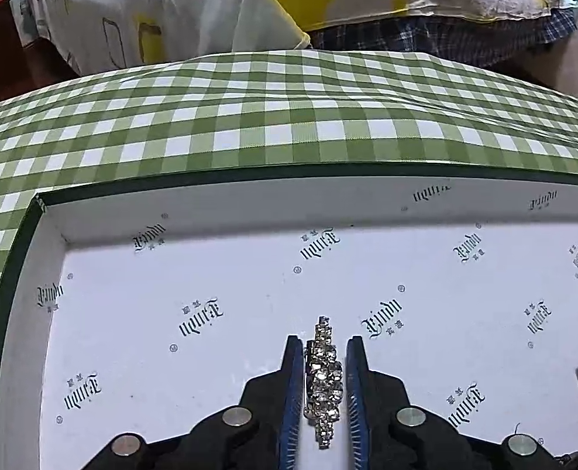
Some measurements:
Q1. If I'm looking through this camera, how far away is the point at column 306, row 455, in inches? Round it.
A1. 4in

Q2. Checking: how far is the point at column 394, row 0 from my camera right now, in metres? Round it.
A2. 0.36m

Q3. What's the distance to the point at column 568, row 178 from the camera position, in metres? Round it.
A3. 0.14m

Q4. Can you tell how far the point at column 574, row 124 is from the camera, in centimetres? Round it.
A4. 28cm

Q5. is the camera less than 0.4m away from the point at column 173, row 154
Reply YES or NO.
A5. YES

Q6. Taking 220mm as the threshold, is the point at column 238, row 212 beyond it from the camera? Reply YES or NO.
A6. NO

